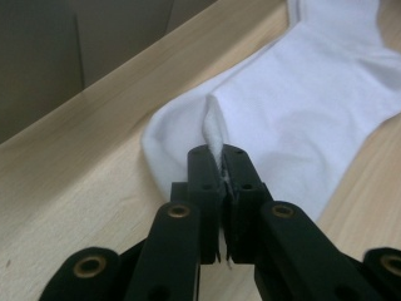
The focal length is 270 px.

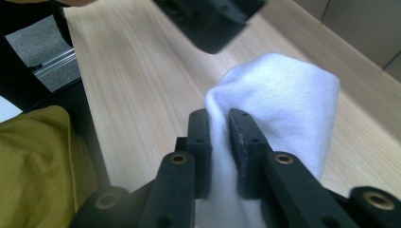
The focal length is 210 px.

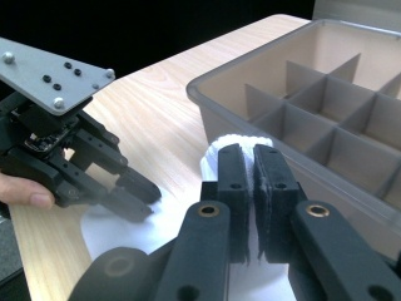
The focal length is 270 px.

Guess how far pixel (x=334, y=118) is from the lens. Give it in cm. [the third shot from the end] Close to 17.4 cm.
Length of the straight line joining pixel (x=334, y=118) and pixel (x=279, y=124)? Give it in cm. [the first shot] I get 4.1 cm.
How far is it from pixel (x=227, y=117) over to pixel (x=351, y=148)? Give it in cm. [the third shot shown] I'd say 11.6 cm.
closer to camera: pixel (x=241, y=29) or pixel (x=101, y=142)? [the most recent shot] Pixel (x=101, y=142) is nearer.
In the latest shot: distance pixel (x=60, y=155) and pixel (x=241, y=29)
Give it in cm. I'd say 46.0 cm.
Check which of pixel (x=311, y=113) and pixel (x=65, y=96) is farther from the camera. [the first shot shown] That's pixel (x=311, y=113).
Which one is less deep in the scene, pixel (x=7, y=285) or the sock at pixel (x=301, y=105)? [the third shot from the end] Going with pixel (x=7, y=285).
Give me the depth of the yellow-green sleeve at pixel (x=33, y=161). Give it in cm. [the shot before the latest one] About 20.6 cm.
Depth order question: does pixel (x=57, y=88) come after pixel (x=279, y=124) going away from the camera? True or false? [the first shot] false
